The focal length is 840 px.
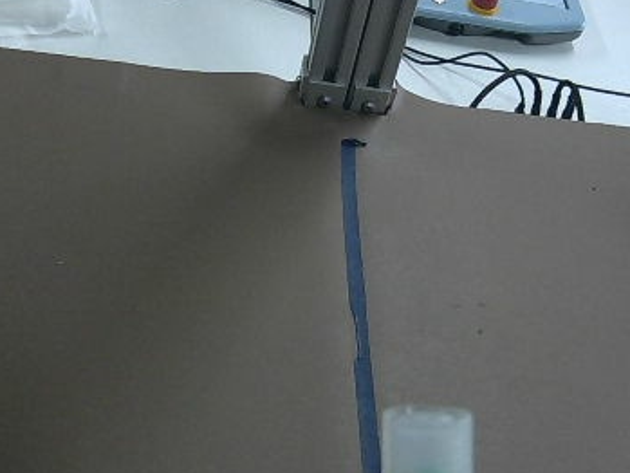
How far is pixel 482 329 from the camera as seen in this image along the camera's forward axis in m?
0.501

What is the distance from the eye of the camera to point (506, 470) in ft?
1.442

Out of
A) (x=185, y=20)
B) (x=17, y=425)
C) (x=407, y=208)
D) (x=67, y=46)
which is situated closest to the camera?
(x=17, y=425)

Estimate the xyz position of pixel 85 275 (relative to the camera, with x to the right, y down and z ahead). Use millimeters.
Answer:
(-127, 21, 479)

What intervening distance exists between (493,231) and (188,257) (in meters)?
0.203

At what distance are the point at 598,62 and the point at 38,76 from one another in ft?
2.017

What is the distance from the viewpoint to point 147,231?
0.507 m

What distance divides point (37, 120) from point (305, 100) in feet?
0.590

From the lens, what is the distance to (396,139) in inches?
23.74

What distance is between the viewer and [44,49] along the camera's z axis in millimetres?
764

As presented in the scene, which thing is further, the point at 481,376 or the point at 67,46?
the point at 67,46

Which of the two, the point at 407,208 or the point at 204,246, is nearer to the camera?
the point at 204,246

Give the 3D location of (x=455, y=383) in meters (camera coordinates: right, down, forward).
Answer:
(0.079, 0.083, 0.471)

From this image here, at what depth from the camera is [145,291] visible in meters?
0.478

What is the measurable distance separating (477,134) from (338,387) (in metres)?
0.256

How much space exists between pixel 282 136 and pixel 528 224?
0.180m

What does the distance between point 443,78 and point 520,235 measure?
322 mm

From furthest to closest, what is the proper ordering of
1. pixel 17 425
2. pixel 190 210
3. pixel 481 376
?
pixel 190 210
pixel 481 376
pixel 17 425

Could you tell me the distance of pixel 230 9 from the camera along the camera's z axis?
85.6cm

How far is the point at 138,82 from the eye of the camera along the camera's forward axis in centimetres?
59.6

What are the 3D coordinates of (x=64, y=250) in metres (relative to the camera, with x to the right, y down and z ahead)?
(-0.142, 0.008, 0.488)

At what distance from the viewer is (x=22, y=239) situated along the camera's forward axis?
488 mm

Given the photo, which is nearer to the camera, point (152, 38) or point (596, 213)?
point (596, 213)
